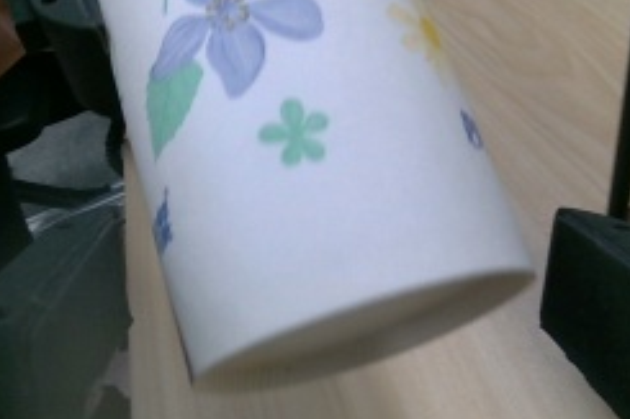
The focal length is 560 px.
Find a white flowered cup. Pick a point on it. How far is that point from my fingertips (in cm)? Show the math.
Where the fingertips would meet: pixel (328, 235), depth ≈ 11.2 cm
White flowered cup: pixel (340, 248), depth ≈ 5.2 cm
Ahead = object depth - fingertip depth = 5.2 - 11.2 = -6.0 cm
Right of the fingertips ≈ -0.4 cm
Down from the fingertips ≈ -0.2 cm
Distance = √(ahead² + right² + down²) = √((-6.0)² + (-0.4)² + (-0.2)²) = 6.0 cm
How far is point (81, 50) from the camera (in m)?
0.078
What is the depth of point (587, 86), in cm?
28.0
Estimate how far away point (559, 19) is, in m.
0.321
